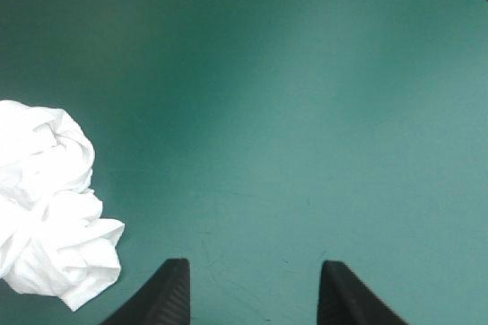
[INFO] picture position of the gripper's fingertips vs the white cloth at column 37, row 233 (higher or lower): lower
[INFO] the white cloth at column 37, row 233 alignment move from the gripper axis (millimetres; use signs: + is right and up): -191, -116
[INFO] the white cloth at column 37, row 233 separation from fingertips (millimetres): 335
